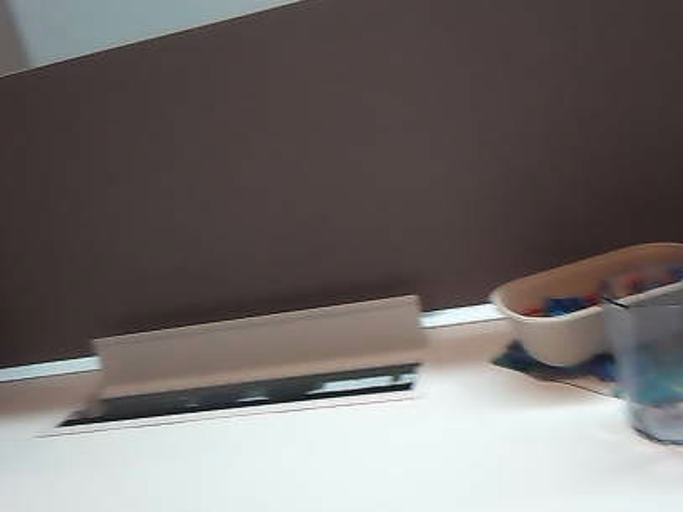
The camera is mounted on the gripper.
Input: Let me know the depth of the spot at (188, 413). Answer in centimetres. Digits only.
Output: 73.3
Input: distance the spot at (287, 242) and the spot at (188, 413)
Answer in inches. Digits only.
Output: 7.7
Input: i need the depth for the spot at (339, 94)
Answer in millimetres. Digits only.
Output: 718
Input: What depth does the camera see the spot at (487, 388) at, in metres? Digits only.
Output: 0.635
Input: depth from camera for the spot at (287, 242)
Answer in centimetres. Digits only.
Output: 79.0
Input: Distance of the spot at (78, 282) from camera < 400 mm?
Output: No.
